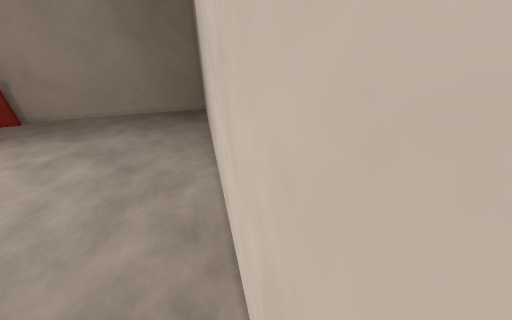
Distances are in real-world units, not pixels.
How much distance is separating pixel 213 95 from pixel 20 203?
159.0cm

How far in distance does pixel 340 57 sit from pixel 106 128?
10.384 feet

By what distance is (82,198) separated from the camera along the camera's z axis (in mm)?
1454

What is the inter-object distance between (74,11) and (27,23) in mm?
521

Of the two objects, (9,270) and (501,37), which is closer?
(501,37)

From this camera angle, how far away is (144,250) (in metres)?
1.101

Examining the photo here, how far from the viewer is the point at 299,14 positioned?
14.5cm

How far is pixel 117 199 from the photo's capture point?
1446 millimetres

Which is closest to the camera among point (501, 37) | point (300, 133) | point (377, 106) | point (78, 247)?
point (501, 37)

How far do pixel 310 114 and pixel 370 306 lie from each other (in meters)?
0.125

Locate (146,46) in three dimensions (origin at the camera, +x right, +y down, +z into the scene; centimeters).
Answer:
(-146.0, -151.4, 267.8)

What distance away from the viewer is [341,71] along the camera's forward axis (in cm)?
11.1

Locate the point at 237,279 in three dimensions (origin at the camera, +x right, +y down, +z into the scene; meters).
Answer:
(-0.089, 0.578, 0.971)

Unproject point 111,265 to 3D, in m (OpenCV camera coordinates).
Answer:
(-0.740, 0.540, 1.028)

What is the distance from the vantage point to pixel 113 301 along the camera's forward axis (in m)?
0.888

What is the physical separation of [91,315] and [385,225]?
1.229 m

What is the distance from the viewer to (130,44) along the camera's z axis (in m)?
2.623

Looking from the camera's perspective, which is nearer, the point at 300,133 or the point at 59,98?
the point at 300,133

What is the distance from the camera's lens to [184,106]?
3188 millimetres

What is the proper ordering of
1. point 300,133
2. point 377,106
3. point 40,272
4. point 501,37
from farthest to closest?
1. point 40,272
2. point 300,133
3. point 377,106
4. point 501,37

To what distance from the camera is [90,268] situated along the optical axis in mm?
1014

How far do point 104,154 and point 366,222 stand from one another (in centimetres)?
246.0

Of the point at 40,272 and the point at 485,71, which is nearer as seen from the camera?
the point at 485,71
